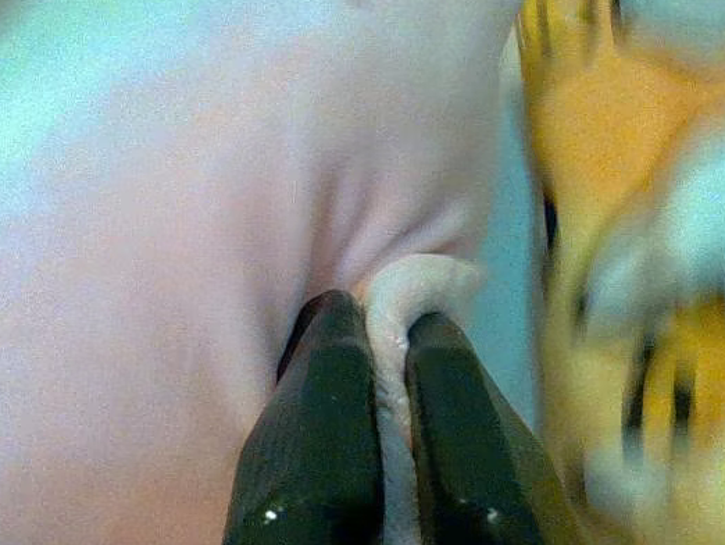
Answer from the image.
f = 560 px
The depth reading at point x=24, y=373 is 0.081 metres.
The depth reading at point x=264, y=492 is 0.060 metres.
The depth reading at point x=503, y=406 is 0.071 metres.
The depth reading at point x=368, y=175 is 0.108 metres.
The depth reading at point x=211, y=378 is 0.083 metres.
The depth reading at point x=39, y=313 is 0.086 metres.
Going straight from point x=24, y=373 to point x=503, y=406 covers 0.068 metres.
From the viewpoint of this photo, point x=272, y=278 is 0.093 metres away.
